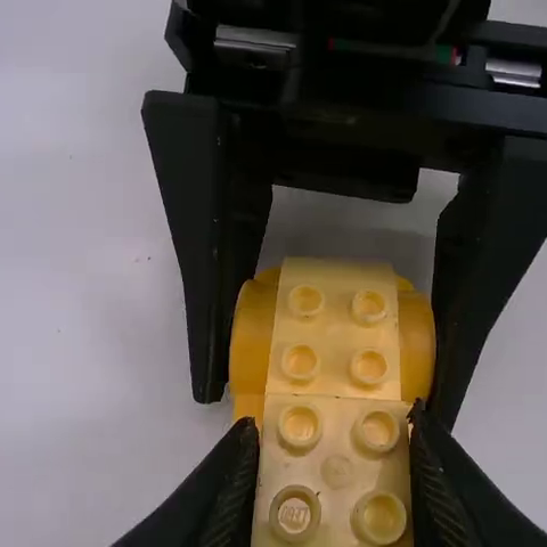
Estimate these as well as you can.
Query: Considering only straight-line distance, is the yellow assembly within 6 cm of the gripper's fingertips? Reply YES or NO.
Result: YES.
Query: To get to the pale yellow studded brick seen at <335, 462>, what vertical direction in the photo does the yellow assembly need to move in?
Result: down
